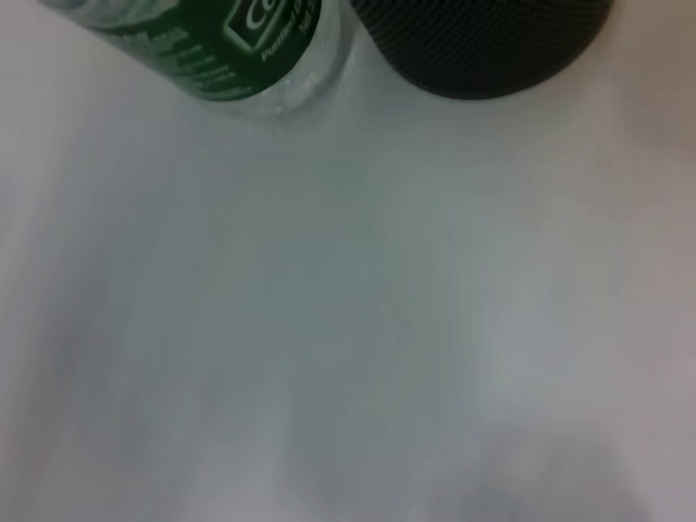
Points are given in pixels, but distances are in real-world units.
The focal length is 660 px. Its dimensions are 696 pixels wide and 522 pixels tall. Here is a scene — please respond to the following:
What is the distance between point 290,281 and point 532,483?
0.097 m

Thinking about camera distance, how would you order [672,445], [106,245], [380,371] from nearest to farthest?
[672,445] < [380,371] < [106,245]

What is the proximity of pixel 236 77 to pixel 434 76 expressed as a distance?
0.058 metres

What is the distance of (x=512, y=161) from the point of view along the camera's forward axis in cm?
20.3

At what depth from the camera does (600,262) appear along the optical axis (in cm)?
19.3

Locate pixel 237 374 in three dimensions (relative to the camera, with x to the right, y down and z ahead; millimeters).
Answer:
(-40, 38, 223)

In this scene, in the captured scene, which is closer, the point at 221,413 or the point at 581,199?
the point at 581,199

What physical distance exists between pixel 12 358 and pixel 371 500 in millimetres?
145

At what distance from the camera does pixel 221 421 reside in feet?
0.732

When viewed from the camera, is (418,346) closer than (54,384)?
Yes

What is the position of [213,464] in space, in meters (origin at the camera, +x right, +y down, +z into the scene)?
(-0.048, 0.068, 0.223)

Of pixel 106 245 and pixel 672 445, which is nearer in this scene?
pixel 672 445

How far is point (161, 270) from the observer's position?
9.24 inches

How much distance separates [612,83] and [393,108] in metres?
0.066

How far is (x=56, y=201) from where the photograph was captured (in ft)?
0.819

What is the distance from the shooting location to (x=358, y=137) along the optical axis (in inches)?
8.56

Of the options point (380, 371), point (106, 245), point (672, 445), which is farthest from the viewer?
point (106, 245)

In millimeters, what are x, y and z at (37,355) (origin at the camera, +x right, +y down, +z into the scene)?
(-118, 34, 246)

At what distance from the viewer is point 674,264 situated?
18.7 cm

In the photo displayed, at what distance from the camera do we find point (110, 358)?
23.7 cm

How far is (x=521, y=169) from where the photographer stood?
0.202 meters

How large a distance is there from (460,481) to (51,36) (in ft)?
0.725

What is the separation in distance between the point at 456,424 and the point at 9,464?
16.7cm
